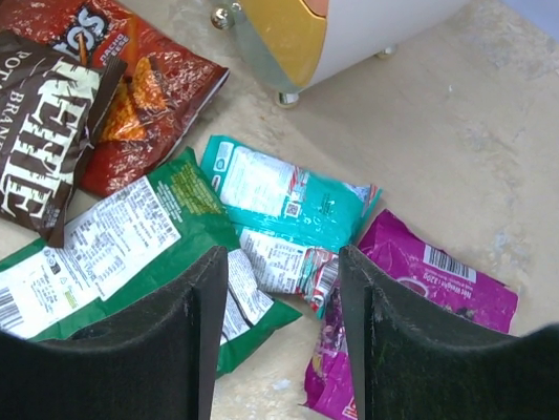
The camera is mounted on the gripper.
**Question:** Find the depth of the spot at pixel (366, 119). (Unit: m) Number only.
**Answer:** 0.432

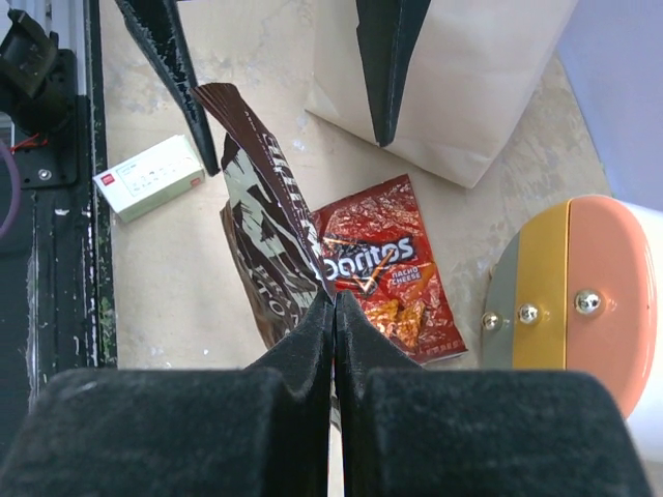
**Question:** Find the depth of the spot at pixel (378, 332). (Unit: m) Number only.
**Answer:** 0.102

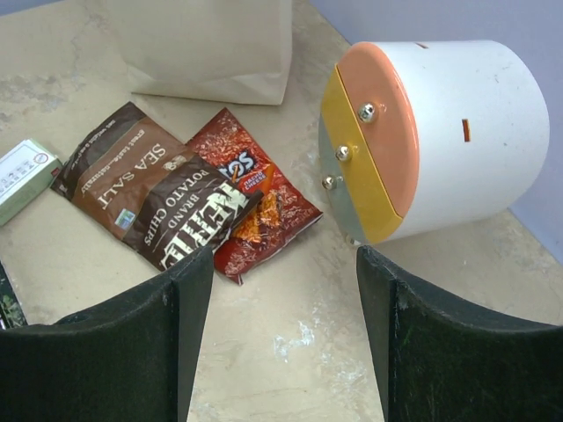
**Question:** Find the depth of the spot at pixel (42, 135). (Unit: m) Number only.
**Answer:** 0.532

